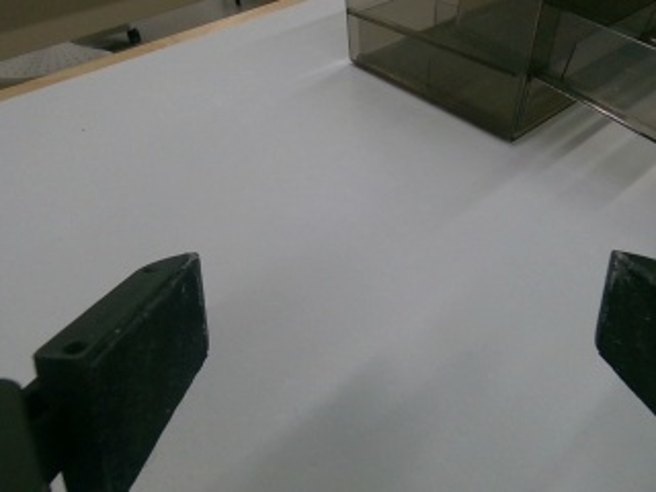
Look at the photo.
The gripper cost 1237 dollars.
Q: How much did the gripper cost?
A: The gripper cost 1237 dollars.
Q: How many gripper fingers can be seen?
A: Two fingers
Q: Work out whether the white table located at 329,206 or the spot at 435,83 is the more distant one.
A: The spot at 435,83.
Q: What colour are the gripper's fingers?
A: The gripper's fingers are black.
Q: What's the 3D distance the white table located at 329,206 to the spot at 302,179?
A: About 2.5 centimeters.
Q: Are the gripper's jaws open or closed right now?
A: Wide open
